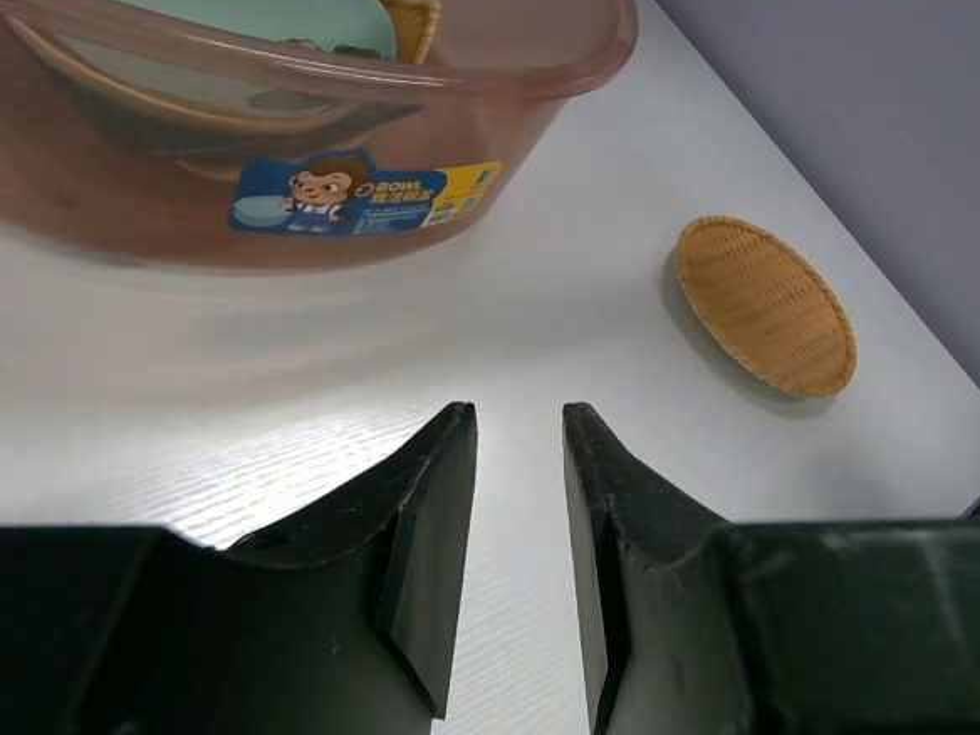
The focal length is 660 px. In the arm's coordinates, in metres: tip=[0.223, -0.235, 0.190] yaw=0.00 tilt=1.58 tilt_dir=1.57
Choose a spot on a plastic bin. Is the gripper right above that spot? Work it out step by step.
Plastic bin: pixel (109, 173)
Going straight down, the gripper lands at: (343, 632)
Offset right in the image ≈ -0.141 m
Offset up in the image ≈ 0.145 m
Image right, in the arm's axes = (cos(yaw), sin(yaw)) = (cos(0.00), sin(0.00)) = (1.000, 0.000)
Image up, in the arm's axes = (-sin(yaw), cos(yaw)) = (0.000, 1.000)
Move = offset right × image right + offset up × image up = -0.141 × (1.000, 0.000) + 0.145 × (0.000, 1.000) = (-0.141, 0.145) m
Goal = tip + move = (0.223, -0.235) + (-0.141, 0.145) = (0.082, -0.090) m
Length of the move = √((-0.141)² + 0.145²) = 0.202 m
Lined up (within 0.02 m)? 0.202 ≥ 0.02, so no
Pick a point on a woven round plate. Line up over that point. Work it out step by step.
Woven round plate: pixel (755, 294)
Going straight down, the gripper lands at: (343, 632)
Offset right in the image ≈ 0.286 m
Offset up in the image ≈ 0.298 m
Image right, in the arm's axes = (cos(yaw), sin(yaw)) = (cos(0.00), sin(0.00)) = (1.000, 0.000)
Image up, in the arm's axes = (-sin(yaw), cos(yaw)) = (0.000, 1.000)
Move = offset right × image right + offset up × image up = 0.286 × (1.000, 0.000) + 0.298 × (0.000, 1.000) = (0.286, 0.298) m
Goal = tip + move = (0.223, -0.235) + (0.286, 0.298) = (0.509, 0.063) m
Length of the move = √(0.286² + 0.298²) = 0.413 m
Already lined up (within 0.02 m)? 0.413 ≥ 0.02, so no
